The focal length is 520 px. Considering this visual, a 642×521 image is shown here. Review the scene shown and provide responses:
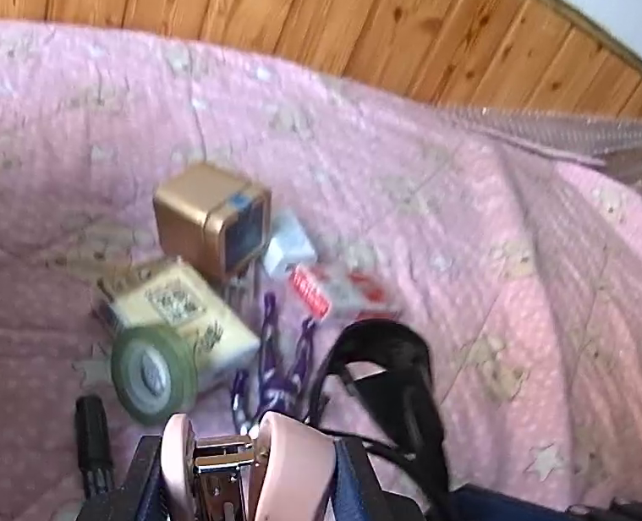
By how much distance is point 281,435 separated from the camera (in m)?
0.11

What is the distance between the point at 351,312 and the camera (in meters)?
0.30

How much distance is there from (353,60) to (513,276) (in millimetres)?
342

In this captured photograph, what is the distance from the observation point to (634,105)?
0.72m

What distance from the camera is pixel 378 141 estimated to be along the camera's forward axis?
21.12 inches

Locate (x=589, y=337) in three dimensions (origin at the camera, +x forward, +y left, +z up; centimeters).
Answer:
(44.8, -25.8, -6.5)

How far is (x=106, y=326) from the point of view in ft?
0.82

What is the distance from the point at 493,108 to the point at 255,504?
702 mm

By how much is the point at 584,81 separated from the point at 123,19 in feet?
2.09

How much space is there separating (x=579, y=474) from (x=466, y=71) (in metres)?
0.52

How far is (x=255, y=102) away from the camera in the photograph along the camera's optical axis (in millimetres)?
493

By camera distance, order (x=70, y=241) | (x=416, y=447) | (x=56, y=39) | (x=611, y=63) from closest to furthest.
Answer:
(x=416, y=447), (x=70, y=241), (x=56, y=39), (x=611, y=63)

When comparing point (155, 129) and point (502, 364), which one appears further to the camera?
point (155, 129)

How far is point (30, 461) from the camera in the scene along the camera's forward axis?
0.19m

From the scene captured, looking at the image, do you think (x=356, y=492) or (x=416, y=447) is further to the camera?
(x=416, y=447)

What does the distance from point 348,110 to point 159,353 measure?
16.44 inches

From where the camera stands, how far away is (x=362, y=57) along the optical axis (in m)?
0.62

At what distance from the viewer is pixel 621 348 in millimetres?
459

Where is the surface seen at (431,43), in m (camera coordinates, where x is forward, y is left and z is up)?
(0.617, -0.146, 0.276)

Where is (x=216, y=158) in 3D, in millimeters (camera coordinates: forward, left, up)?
(401, 81, 81)

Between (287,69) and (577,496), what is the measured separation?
50.1 cm

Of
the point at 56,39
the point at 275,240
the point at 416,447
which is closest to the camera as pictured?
the point at 416,447
